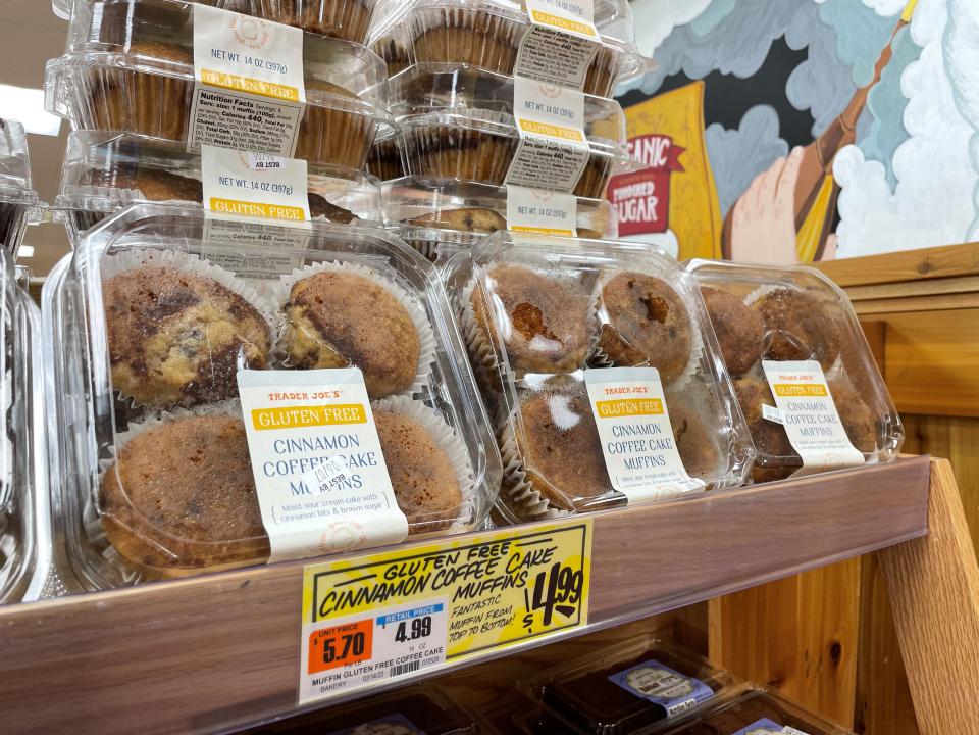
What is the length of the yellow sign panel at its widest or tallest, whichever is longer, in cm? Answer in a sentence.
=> The estimated length of the yellow sign panel is 12.7 cm.
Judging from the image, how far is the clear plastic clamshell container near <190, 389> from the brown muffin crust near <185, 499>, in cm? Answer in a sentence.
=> The real-world distance between the clear plastic clamshell container near <190, 389> and the brown muffin crust near <185, 499> is approximately 6.1 cm.
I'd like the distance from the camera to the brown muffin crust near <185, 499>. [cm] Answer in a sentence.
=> In this image, the depth of the brown muffin crust near <185, 499> is roughly 41.1 cm.
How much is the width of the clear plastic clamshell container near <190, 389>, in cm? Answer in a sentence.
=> Width-wise, the clear plastic clamshell container near <190, 389> comes in at 16.6 cm.
